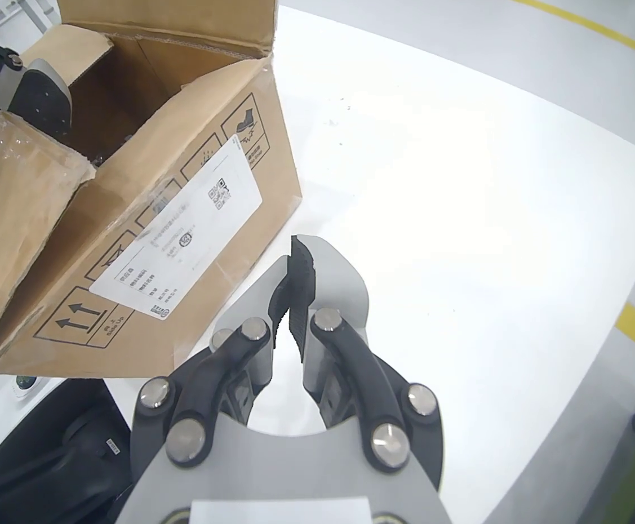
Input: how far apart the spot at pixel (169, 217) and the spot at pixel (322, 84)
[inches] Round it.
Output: They're about 14 in apart.
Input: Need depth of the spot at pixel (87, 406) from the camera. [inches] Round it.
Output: 22 in or so.
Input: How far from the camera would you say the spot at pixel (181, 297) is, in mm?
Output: Close to 210 mm.
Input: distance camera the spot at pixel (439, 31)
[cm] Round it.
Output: Maybe 137 cm.
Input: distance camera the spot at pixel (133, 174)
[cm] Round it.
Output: I'd estimate 15 cm.
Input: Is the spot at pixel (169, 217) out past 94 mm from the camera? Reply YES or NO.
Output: YES
